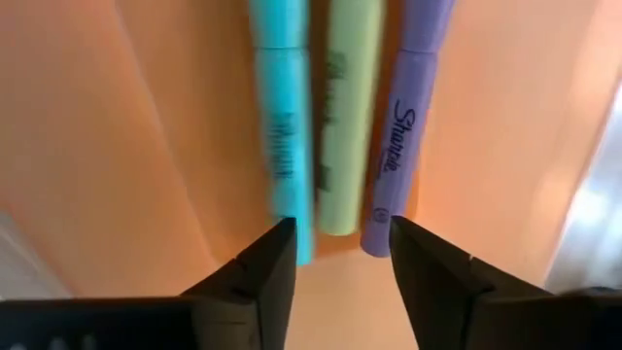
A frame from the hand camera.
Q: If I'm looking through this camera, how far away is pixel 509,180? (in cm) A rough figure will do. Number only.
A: 18
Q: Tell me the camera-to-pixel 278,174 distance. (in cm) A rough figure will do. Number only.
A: 12
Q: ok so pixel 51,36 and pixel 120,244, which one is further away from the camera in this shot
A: pixel 120,244
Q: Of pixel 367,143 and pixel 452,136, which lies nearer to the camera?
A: pixel 367,143
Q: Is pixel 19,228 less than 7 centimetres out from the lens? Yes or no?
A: No.
